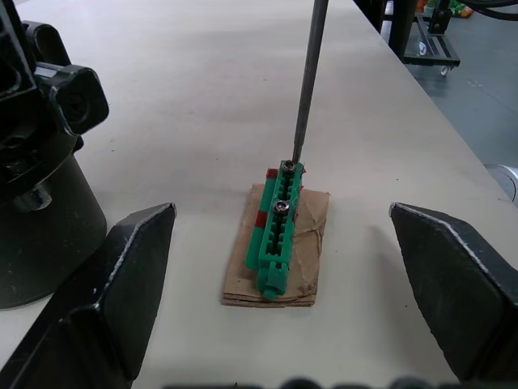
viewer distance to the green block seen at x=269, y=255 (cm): 9.0
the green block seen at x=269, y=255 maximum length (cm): 4.5
